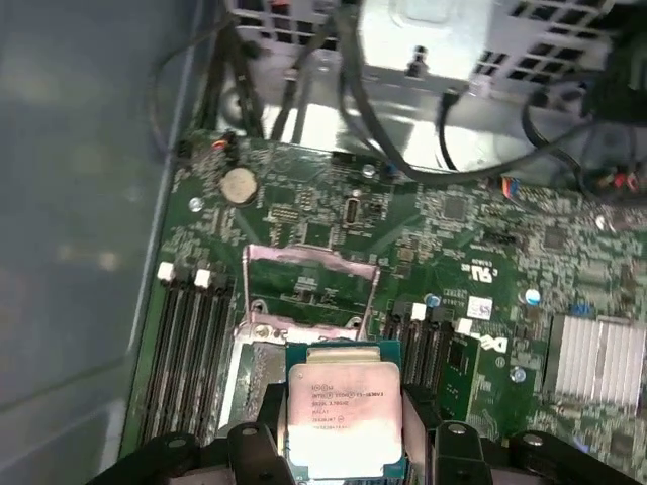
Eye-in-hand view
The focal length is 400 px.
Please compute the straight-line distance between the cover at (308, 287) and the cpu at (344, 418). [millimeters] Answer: Approximately 90 mm.
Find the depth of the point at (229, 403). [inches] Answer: Approximately 8.7 in.
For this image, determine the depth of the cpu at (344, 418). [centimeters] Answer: Approximately 14.9 cm.
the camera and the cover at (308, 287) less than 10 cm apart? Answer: No.
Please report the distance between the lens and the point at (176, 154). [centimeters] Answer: Approximately 22.6 cm.
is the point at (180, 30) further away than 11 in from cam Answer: No.
